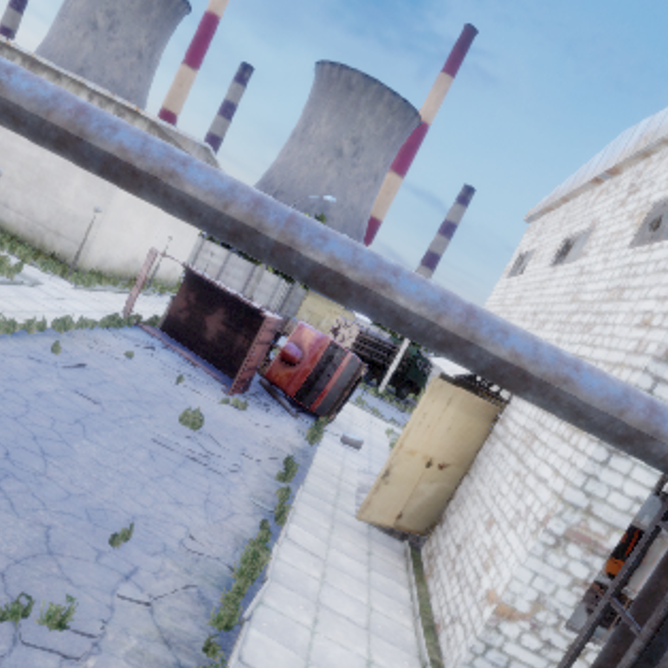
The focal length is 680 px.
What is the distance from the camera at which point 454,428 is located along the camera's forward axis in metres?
16.5

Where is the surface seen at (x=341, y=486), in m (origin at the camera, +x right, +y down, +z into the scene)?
(0.19, 4.57, 19.71)

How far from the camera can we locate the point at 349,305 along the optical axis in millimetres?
6557

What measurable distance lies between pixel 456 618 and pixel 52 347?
12.4 meters

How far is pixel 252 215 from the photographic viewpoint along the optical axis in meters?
6.41

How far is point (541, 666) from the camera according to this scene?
10.8 m

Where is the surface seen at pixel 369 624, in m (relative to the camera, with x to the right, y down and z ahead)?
(0.62, 5.22, 11.65)

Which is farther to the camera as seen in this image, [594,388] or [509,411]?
[509,411]

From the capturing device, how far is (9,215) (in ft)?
107

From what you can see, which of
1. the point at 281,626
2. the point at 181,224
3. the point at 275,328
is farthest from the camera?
the point at 181,224

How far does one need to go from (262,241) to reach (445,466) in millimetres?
11748

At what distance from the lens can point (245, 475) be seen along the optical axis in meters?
16.2

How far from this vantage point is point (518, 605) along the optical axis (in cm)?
1084

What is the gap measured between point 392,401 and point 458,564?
111 feet

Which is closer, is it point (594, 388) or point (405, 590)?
point (594, 388)

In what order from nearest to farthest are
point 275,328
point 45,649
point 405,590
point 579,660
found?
point 45,649 → point 579,660 → point 405,590 → point 275,328

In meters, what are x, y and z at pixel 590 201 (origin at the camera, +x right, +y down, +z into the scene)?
(7.28, -3.64, 20.55)

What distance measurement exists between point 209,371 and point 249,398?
211cm

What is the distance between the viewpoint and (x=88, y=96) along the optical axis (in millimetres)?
32400

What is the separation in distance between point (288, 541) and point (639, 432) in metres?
8.78

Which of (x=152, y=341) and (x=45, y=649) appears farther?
(x=152, y=341)

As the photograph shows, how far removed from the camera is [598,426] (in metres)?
6.37

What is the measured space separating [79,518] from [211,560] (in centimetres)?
229
